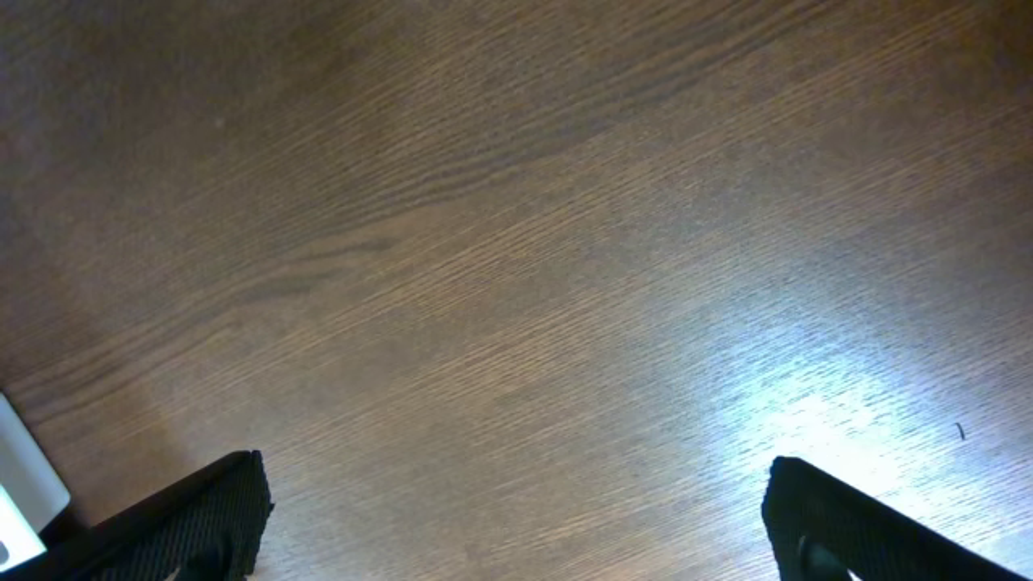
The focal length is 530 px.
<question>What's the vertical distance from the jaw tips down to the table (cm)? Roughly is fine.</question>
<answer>18 cm</answer>
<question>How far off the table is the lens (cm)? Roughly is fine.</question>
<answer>27 cm</answer>
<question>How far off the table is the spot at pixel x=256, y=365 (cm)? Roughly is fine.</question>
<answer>0 cm</answer>
